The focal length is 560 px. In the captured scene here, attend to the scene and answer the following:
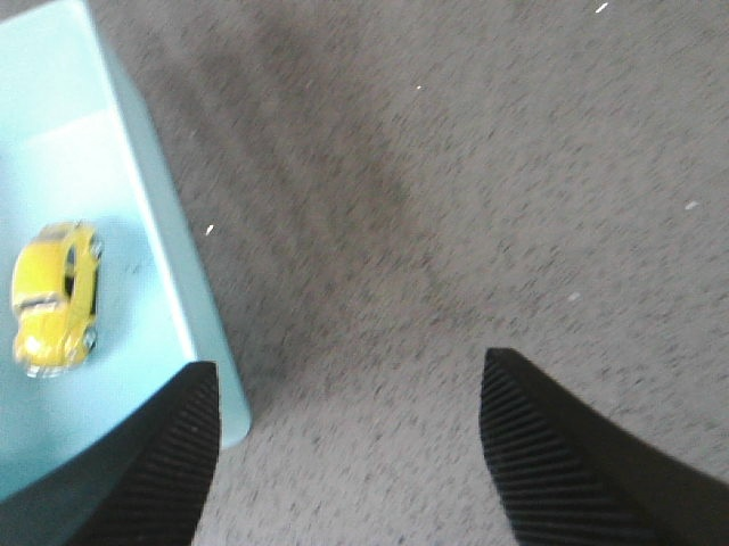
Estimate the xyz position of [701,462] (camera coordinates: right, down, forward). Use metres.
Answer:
(0.191, 0.122, 0.319)

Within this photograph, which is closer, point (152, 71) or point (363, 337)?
point (363, 337)

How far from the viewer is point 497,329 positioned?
36.3 centimetres

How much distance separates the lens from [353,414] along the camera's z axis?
13.84 inches

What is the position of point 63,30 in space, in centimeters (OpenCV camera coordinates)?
(-21.4, -15.4, 39.9)

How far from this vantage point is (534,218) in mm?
390

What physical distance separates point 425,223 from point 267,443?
18.0cm

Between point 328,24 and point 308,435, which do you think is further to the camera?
point 328,24

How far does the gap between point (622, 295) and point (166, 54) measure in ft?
1.354

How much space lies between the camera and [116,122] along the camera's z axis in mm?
332

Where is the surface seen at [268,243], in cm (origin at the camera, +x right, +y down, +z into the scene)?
(-7.1, -0.3, 40.6)

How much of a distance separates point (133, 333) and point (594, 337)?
0.305 meters

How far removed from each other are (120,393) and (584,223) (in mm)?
332

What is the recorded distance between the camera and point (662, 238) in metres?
0.375

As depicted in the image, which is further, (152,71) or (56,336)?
(152,71)

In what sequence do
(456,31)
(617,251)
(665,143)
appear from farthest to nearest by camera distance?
(456,31), (665,143), (617,251)

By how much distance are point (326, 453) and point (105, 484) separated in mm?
288

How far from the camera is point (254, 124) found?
44.9 cm

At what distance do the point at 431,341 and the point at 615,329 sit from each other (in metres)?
0.116

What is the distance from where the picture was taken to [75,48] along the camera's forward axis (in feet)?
1.357

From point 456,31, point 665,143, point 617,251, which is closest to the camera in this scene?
point 617,251

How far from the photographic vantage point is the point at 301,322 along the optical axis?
1.245ft

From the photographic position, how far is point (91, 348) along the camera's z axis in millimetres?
382
